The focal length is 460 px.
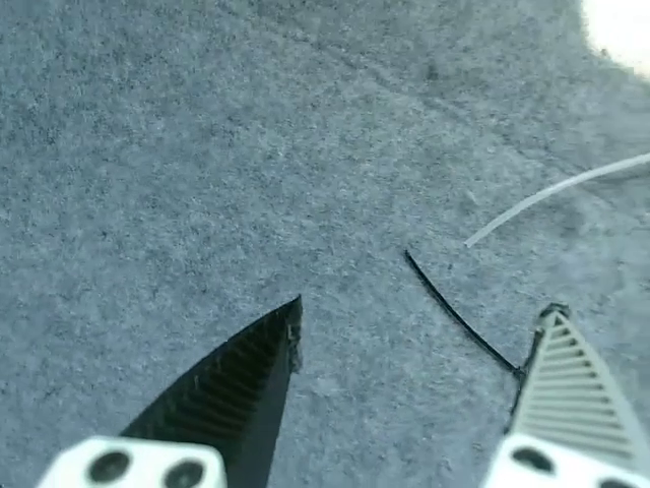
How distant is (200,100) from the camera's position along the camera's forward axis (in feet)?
0.728

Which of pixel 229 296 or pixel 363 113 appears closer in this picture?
pixel 363 113

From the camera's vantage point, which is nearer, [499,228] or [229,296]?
[499,228]

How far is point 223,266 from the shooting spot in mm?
230

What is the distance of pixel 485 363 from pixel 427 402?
33 mm

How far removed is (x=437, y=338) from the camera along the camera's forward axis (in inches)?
8.39

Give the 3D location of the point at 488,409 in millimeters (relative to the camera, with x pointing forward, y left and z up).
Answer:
(211, -75, -76)

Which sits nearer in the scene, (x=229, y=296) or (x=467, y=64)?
(x=467, y=64)

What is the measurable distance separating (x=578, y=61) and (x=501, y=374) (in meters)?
0.138

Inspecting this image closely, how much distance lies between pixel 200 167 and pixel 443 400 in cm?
16.1

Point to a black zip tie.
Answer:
(457,316)

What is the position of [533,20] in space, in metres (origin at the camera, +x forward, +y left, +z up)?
(0.190, -0.086, 0.092)

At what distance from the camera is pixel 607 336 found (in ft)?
0.651

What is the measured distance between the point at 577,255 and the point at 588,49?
0.085 m

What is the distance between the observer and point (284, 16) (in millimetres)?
209

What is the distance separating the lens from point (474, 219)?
204mm

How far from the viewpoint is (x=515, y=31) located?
0.191m

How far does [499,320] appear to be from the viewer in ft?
0.678

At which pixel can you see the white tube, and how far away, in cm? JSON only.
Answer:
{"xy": [558, 188], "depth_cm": 19.5}
